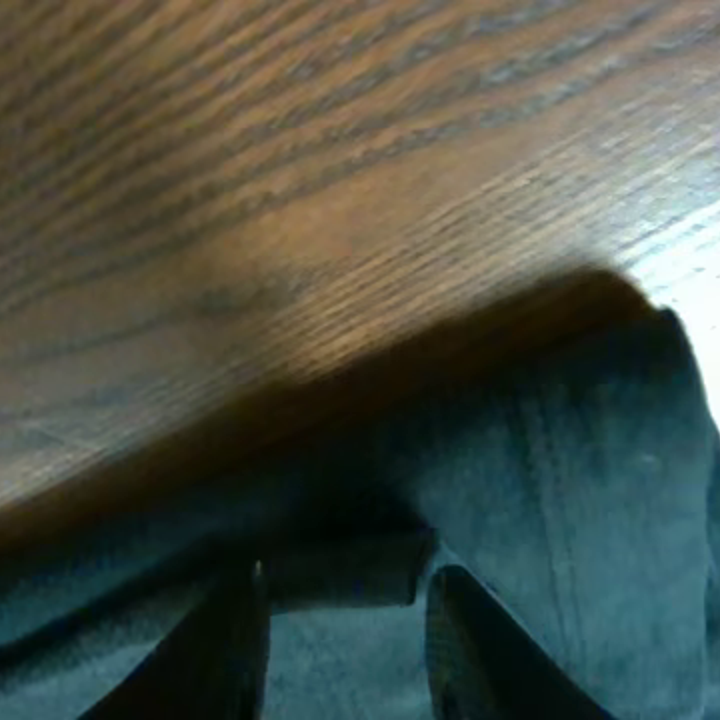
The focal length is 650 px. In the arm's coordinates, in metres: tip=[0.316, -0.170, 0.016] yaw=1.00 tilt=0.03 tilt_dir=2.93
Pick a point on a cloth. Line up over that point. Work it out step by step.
Cloth: pixel (559, 463)
Where the gripper would land: (346, 531)
Offset right in the picture ≈ 0.033 m
Offset up in the picture ≈ 0.015 m
Picture right, in the arm's axes = (cos(yaw), sin(yaw)) = (cos(1.00), sin(1.00)) = (0.540, 0.841)
Picture up, in the arm's axes = (-sin(yaw), cos(yaw)) = (-0.841, 0.540)
Move = offset right × picture right + offset up × picture up = 0.033 × (0.540, 0.841) + 0.015 × (-0.841, 0.540) = (0.005, 0.036) m
New position = tip + move = (0.316, -0.170) + (0.005, 0.036) = (0.321, -0.134) m
Distance to move = √(0.005² + 0.036²) = 0.036 m
Lined up to begin with (within 0.02 m)? 0.036 ≥ 0.02, so no
